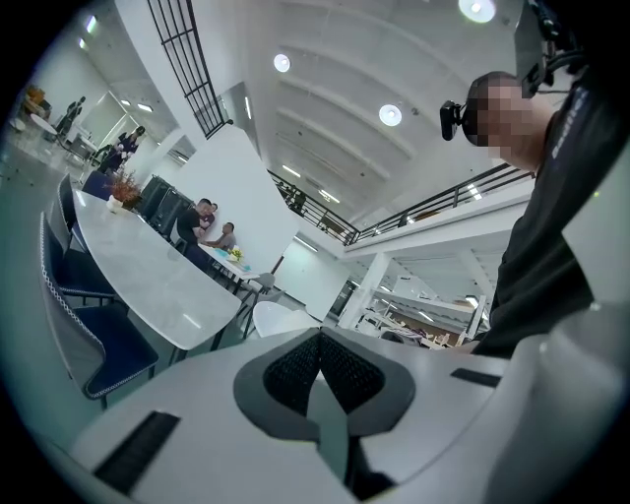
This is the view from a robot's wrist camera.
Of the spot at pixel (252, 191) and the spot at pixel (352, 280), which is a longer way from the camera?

the spot at pixel (352, 280)

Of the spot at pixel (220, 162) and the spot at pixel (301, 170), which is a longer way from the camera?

the spot at pixel (301, 170)

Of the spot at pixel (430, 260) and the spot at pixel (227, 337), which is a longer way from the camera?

the spot at pixel (430, 260)

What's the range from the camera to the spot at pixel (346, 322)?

2.63 m

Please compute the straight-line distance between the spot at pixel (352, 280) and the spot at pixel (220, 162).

6.26 m

